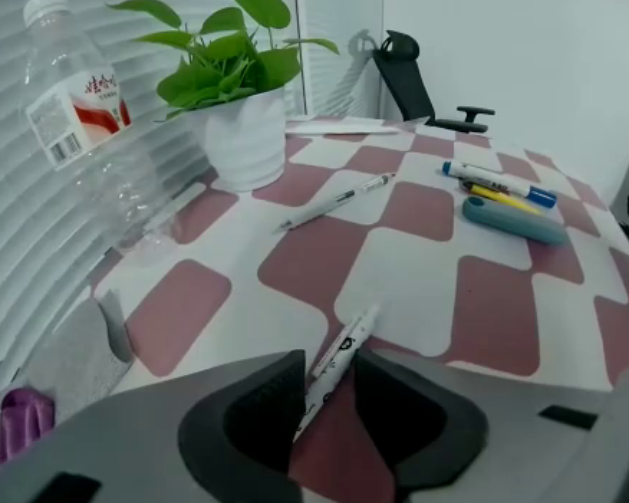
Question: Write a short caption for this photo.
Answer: Gripper reaching for a pen on a checkered table

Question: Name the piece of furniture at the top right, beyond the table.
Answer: A black office chair

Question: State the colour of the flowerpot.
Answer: The flowerpot is white.

Question: Looking at this photo, is the point at (493, 82) or the point at (500, 209) farther from where the picture was taken?
Answer: Farther: the point at (493, 82)

Question: depth of the point at (420, 108) relative to the white pen at (351, 338), how much more
Answer in millimeters.
Answer: Approximately 947 millimetres.

